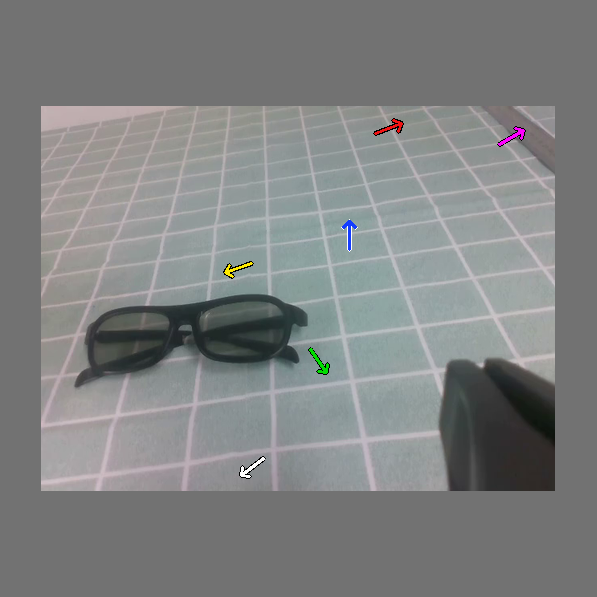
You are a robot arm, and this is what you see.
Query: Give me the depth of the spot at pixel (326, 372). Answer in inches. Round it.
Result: Depth: 12 inches.
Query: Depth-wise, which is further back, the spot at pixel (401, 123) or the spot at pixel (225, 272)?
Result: That would be the spot at pixel (401, 123).
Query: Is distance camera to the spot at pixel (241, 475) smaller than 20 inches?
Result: yep
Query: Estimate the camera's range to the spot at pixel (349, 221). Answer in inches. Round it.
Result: It's 17 inches away.
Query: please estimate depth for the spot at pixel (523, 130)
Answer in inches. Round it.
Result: The spot at pixel (523, 130) sits about 21 inches away.
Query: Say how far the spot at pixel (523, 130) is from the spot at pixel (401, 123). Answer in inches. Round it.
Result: My estimate is 5 inches.
